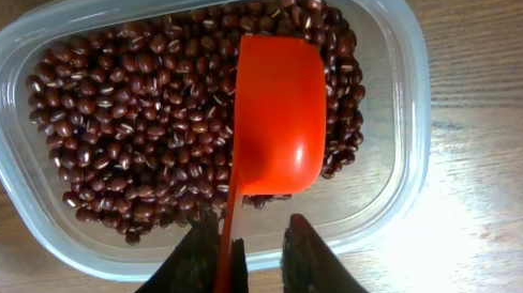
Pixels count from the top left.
| the container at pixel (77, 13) distance from viewpoint | 11.4 cm |
| offset from gripper axis to the container | 5.9 cm to the left, 5.1 cm up |
